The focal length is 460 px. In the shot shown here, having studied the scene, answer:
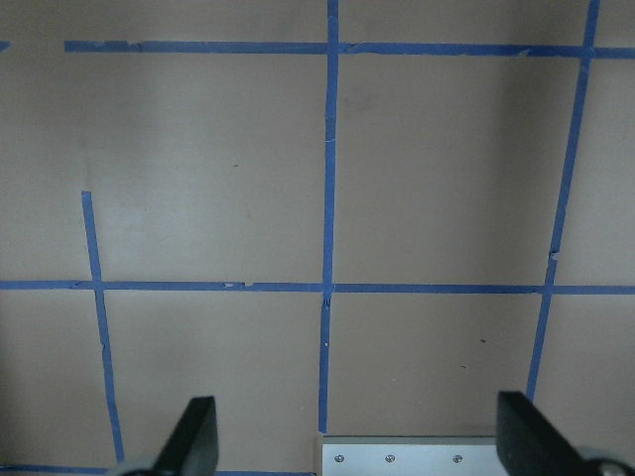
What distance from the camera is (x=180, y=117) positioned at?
444 millimetres

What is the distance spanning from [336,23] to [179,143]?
0.189 m

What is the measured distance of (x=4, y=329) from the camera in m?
0.507

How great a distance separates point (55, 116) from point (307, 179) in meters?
0.252

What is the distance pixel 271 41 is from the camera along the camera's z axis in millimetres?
425

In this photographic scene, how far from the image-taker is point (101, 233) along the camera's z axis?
47.6cm

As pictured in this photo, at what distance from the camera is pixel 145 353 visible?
1.694 feet

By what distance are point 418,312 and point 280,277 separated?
15.6 centimetres

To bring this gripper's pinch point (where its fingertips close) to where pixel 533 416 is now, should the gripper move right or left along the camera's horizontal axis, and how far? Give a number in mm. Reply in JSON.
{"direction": "right", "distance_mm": 47}

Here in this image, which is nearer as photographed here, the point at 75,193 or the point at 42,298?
the point at 75,193

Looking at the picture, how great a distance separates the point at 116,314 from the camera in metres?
0.502

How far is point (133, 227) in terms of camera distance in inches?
18.69

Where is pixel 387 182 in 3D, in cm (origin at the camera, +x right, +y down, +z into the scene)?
(6.5, -5.3, 46.3)

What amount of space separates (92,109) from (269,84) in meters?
0.173

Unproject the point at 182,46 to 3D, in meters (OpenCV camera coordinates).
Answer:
(-0.131, -0.176, 0.426)

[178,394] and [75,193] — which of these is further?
[178,394]

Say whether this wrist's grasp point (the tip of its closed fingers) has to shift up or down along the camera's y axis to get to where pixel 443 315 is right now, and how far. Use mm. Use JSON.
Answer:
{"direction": "down", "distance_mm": 29}

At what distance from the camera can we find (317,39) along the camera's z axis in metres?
0.424

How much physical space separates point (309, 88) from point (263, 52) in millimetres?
53

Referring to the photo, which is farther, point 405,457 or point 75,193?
point 405,457

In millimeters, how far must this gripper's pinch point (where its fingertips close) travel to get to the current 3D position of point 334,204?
322

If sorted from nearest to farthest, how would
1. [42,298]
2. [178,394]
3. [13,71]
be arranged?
[13,71] → [42,298] → [178,394]

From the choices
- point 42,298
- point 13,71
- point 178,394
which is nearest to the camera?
point 13,71

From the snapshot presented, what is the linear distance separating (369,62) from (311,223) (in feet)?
0.545

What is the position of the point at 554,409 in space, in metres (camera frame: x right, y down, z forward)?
(0.272, 0.206, 0.539)

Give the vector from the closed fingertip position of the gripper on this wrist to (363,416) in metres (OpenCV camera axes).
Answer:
(0.037, 0.155, 0.382)

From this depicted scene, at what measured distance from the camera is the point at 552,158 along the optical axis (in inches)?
17.96
